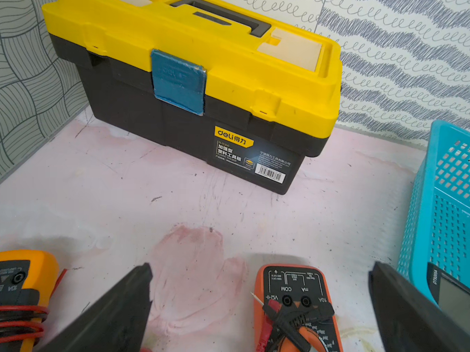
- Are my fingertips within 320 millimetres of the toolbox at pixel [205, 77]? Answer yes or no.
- Yes
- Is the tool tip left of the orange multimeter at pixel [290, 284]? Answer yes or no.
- Yes
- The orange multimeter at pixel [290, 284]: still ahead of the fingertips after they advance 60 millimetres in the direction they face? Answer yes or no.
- Yes
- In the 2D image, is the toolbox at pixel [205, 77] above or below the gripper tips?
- Above
